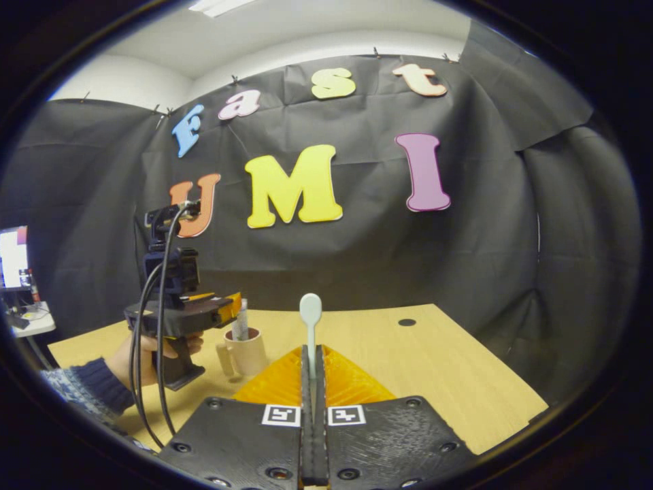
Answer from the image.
### Can you tell how far the surface at (447, 265) is from the camera? Report lengths in centimeters.
~66.8 centimeters.

### Checking: how far is the toothbrush at (310, 327) from my camera right now? Report lengths in centimeters.
~13.7 centimeters.

### How much further from the camera does the surface at (469, 215) appear to be than the surface at (290, 371)? Report lengths in centimeters.
~52.9 centimeters.

### How far from the camera would you say the surface at (307, 184) is? Report lengths in centimeters.
~75.2 centimeters.

### What's the depth of the surface at (390, 165) in this frame? Report lengths in centimeters.
~68.4 centimeters.

### Tell me how far into the scene the surface at (441, 162) sits, measured from the camera. Report lengths in centimeters.
~63.5 centimeters.

